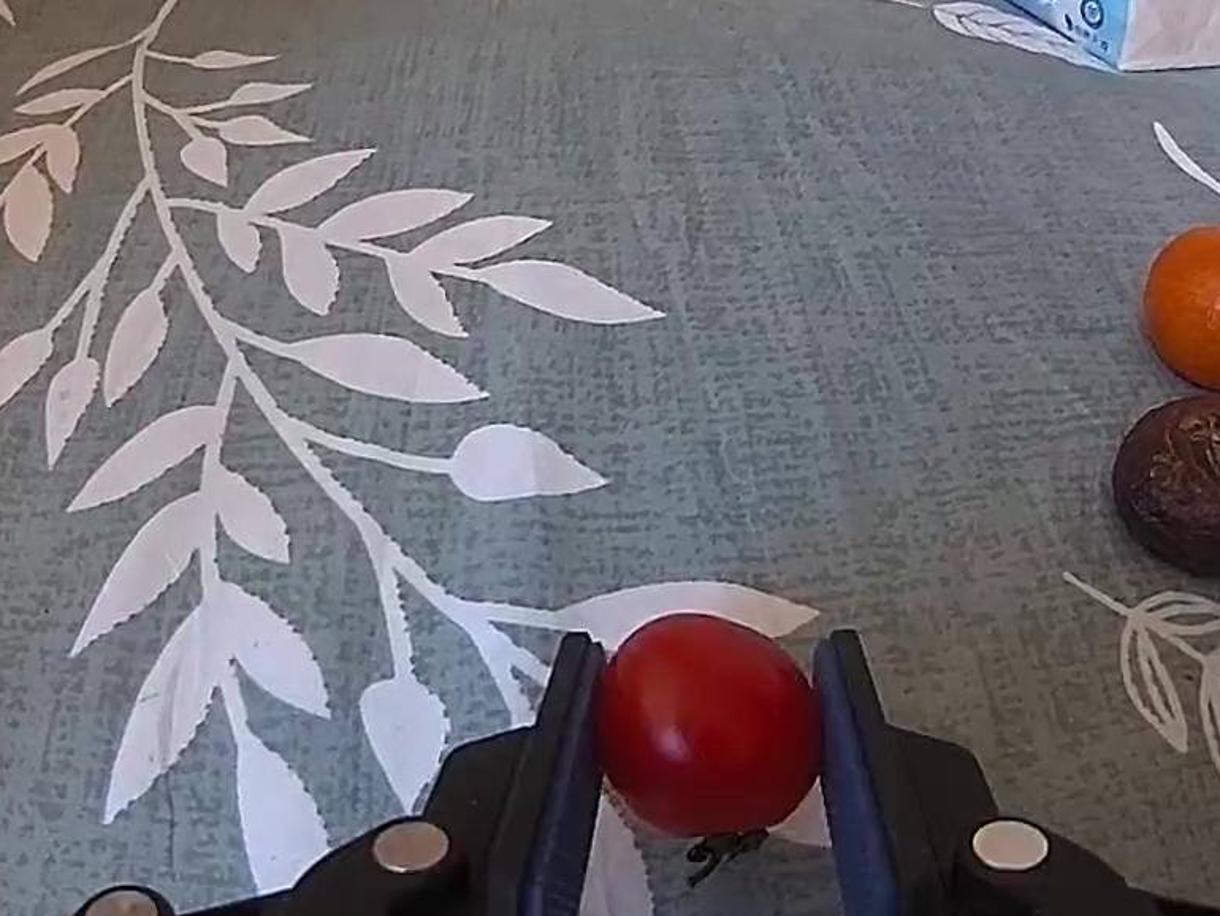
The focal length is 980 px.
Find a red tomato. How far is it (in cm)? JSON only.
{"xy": [709, 725], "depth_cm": 10.6}
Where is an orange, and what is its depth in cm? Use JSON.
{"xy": [1219, 306], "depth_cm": 19.6}
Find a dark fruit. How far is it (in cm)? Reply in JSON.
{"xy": [1204, 487], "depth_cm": 16.5}
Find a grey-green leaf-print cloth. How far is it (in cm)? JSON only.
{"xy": [406, 192], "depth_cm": 23.8}
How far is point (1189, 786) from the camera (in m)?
0.14
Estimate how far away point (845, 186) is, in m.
0.25
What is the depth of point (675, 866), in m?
0.13
